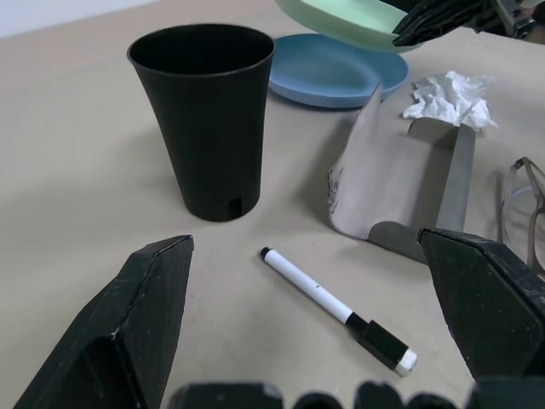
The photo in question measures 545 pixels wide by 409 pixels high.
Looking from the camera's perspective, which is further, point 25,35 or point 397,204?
point 25,35

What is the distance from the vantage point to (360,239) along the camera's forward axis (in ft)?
0.763

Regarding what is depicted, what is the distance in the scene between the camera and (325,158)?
11.47 inches

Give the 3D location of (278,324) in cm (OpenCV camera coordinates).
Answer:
(0.3, 6.6, 18.9)

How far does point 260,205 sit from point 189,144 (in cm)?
8.0

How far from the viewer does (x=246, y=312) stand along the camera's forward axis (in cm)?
19.3

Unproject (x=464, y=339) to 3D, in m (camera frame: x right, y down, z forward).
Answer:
(0.046, 0.032, 0.081)

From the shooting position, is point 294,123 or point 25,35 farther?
point 25,35

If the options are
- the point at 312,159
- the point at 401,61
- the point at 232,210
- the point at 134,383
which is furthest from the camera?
the point at 401,61

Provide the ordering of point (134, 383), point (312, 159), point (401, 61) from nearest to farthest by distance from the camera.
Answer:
point (134, 383)
point (312, 159)
point (401, 61)

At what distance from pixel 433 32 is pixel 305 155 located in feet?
0.554

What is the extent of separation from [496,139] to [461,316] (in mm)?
312

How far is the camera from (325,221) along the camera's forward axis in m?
0.242

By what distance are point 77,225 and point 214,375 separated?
0.141 metres

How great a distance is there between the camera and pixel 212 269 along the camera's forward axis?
0.211 m

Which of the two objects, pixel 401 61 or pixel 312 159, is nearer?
pixel 312 159

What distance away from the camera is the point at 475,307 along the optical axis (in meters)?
0.076

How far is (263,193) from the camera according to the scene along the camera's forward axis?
0.845ft

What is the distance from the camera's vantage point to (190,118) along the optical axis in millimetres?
173

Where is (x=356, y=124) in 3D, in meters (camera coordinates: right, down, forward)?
(0.058, -0.058, 0.236)

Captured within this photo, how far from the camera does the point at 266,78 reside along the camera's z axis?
18.1 centimetres

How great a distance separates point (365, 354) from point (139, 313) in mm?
150

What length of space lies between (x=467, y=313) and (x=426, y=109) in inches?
12.63
